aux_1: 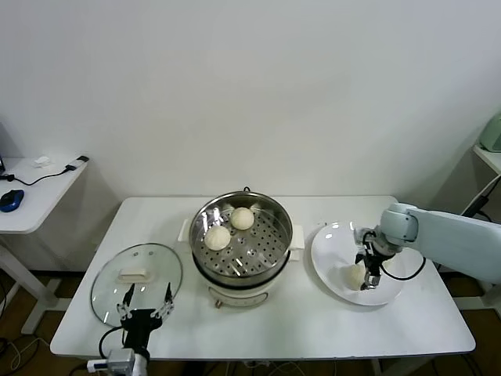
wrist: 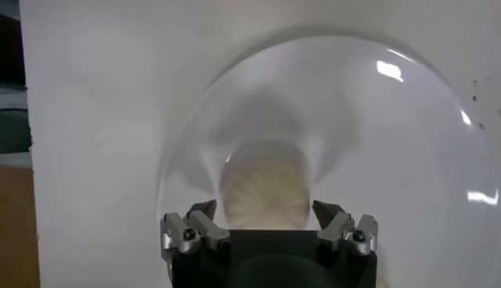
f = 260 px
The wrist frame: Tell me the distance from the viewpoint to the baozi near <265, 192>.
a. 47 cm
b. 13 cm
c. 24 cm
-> c.
